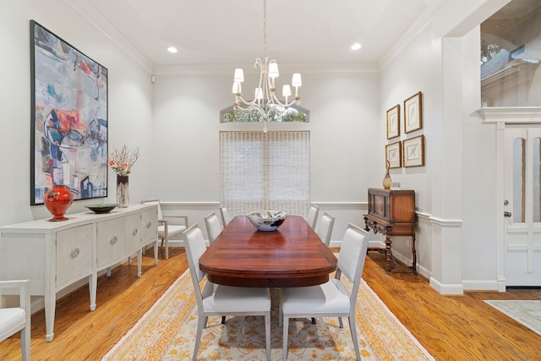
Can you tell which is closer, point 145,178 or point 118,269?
point 118,269

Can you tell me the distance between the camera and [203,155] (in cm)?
477

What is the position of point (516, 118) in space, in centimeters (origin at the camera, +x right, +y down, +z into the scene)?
(263, -66, 281)

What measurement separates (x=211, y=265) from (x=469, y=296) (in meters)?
2.82

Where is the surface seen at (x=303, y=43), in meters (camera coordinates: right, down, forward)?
(0.49, -2.06, 3.96)

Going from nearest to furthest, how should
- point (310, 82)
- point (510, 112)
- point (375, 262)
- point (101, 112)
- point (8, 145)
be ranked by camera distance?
point (8, 145)
point (510, 112)
point (101, 112)
point (375, 262)
point (310, 82)

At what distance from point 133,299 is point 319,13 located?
402 centimetres

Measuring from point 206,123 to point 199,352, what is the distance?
3.71m

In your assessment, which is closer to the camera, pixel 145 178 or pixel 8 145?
pixel 8 145

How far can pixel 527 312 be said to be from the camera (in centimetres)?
242

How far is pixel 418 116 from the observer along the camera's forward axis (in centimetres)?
335

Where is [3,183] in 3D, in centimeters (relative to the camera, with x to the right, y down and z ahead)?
(-214, 2, 212)

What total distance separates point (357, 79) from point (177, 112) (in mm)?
3297

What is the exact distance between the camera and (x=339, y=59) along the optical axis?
4.53m

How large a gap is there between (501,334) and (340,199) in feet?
9.36

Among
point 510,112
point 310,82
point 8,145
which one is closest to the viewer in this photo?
point 8,145

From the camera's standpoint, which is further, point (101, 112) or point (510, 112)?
point (101, 112)

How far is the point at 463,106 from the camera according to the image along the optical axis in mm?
2887

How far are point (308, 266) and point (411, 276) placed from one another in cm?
244

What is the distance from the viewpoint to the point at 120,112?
12.4ft

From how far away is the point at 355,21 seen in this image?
11.6 feet

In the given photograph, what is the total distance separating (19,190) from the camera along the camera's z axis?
2.24 m

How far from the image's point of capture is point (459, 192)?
284 cm
